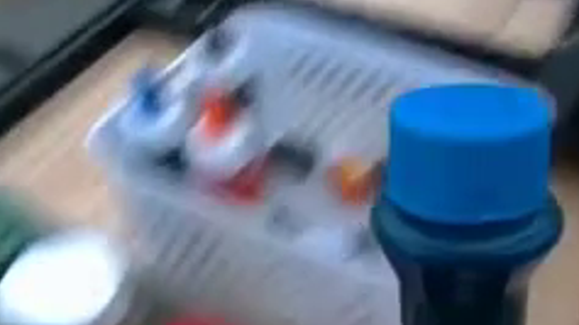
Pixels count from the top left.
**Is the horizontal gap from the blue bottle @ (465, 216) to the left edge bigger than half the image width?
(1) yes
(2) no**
1

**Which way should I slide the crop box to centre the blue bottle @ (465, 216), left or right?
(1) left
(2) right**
2

